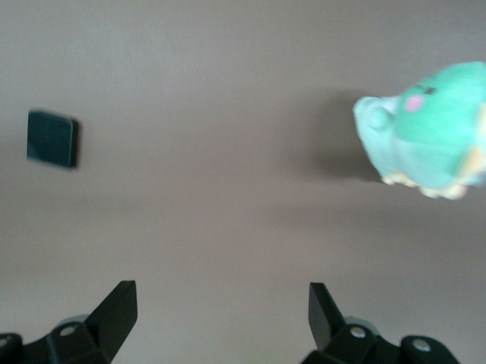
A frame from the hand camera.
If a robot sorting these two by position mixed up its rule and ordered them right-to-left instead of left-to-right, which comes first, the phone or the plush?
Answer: the plush
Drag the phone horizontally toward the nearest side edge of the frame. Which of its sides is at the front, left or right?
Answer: left
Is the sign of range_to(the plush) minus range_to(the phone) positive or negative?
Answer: negative
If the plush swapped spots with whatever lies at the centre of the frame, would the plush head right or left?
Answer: left
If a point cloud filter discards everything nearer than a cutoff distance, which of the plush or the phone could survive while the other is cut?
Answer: the phone
